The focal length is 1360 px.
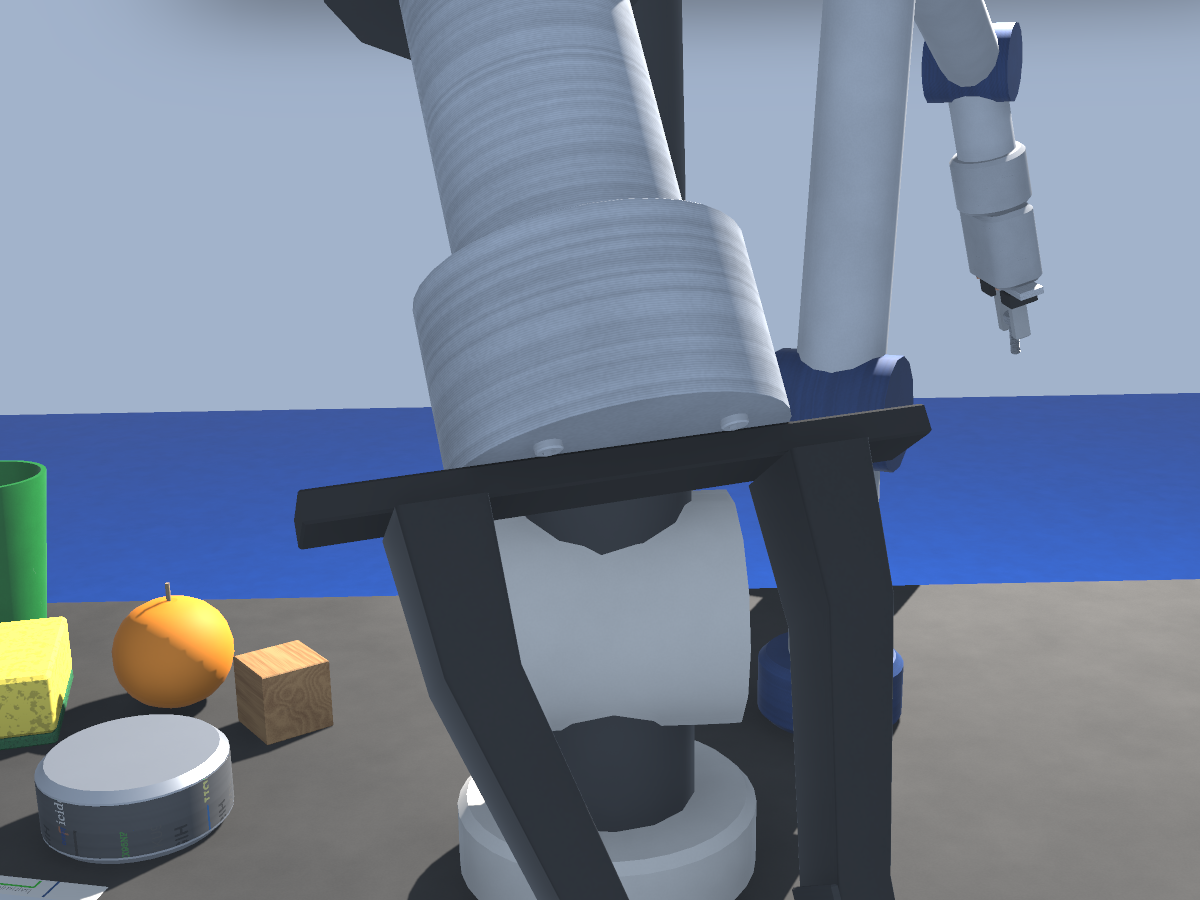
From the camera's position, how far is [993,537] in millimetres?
3518

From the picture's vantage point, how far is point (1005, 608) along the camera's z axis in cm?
87.8

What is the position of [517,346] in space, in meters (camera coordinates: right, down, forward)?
(-0.013, -0.017, 0.222)

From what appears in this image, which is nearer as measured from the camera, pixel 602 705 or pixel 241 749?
pixel 602 705

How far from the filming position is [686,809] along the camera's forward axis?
561mm

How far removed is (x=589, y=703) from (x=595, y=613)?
3.7cm

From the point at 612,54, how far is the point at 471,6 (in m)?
0.027

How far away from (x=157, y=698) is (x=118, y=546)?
9.874 feet

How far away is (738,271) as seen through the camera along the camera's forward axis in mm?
236

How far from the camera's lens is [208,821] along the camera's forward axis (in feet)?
1.997

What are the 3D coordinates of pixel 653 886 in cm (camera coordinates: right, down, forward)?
(2.1, 16.9, 52.4)

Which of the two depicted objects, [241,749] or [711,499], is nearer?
[711,499]

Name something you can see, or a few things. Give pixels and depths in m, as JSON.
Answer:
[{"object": "block", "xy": [283, 691], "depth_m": 0.701}]

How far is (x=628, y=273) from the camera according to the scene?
222 mm

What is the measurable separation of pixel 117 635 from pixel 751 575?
260.8 cm

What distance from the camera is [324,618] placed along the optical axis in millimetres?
878

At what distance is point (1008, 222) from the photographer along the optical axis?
1.049 m

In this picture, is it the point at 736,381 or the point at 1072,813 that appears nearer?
the point at 736,381
